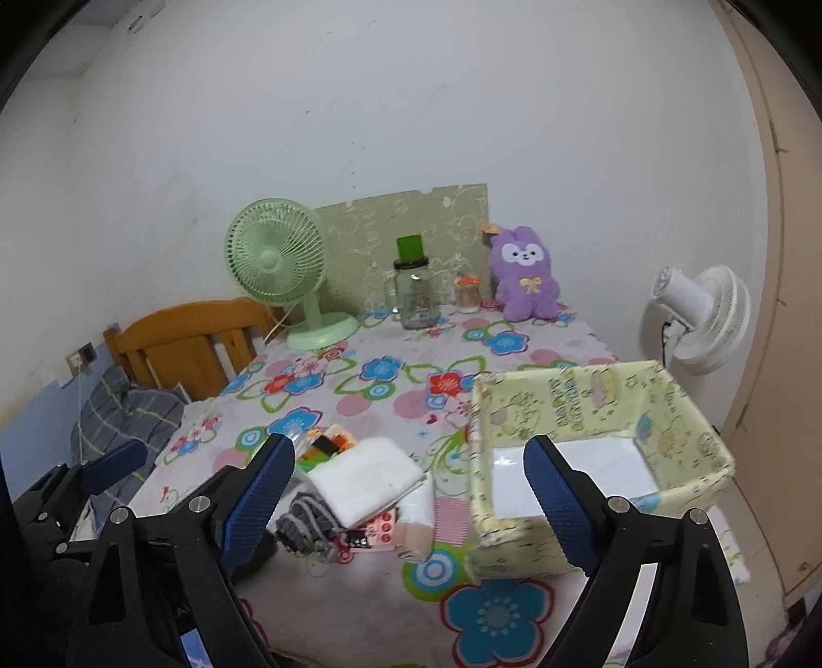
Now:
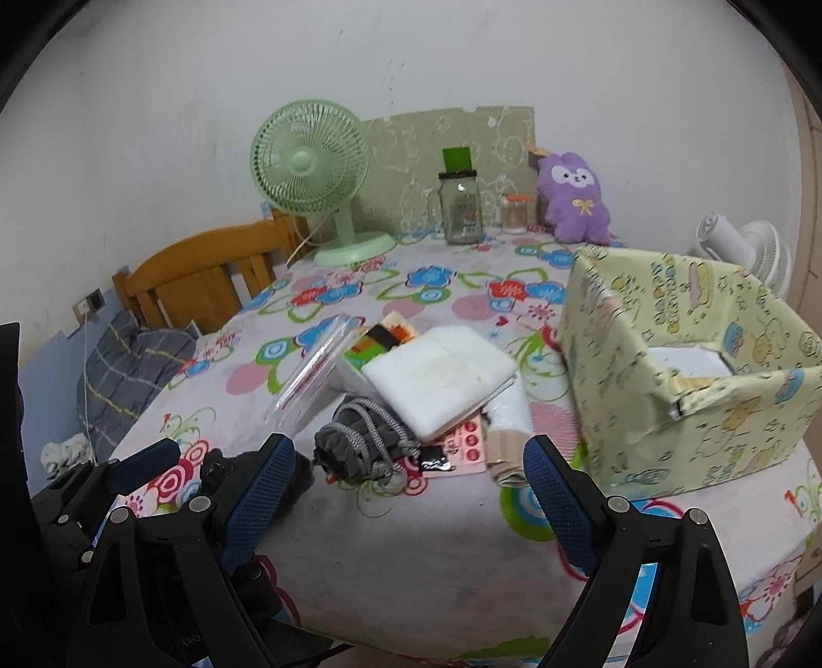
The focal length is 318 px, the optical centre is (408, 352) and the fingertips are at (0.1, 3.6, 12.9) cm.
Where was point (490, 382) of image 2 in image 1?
[398, 488]
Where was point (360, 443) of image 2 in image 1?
[304, 528]
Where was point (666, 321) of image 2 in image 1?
[569, 422]
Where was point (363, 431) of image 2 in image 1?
[306, 521]
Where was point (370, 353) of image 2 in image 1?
[315, 460]
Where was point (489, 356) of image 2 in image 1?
[400, 466]
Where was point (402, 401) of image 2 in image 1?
[333, 501]
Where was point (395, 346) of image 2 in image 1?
[335, 453]
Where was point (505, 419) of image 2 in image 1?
[410, 514]
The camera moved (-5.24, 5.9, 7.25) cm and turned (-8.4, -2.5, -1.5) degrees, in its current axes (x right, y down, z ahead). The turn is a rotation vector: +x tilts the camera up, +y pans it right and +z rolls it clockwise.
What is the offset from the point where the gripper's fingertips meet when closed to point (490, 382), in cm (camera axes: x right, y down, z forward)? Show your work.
Same point in image 1: (398, 488)
Lens distortion: small
With the camera's turn undone = (398, 488) rotated by (8.4, 2.5, 1.5) degrees = (409, 436)
Shift in x = 409 - 490 = -81 px
Pixels from centre = 409 - 408 = 1 px
Depth = (focal length * move right - pixels from centre * move ahead) / shift = (318 * (-5.24) - 1 * 7.25) / (-81) = (-1666.32 - 7.25) / (-81) = -1673.57 / (-81) = 20.7 cm
Right of the camera ≈ 5.5 cm
Down from the camera ≈ 2.0 cm
Offset = (right, down, depth) - fingertips = (5.5, 2.0, 20.7) - (0.1, 3.6, 12.9) = (5.4, -1.6, 7.8) cm
Between the fingers? no
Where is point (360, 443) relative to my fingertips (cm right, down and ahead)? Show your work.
Same point in image 1: (304, 528)
Lens distortion: too large to triangulate
Depth by eye ≈ 17.6 cm
Right of the camera ≈ -2.8 cm
Down from the camera ≈ 5.2 cm
Offset = (right, down, depth) - fingertips = (-2.8, 5.2, 17.6) - (0.1, 3.6, 12.9) = (-2.9, 1.6, 4.7) cm
Between the fingers? no
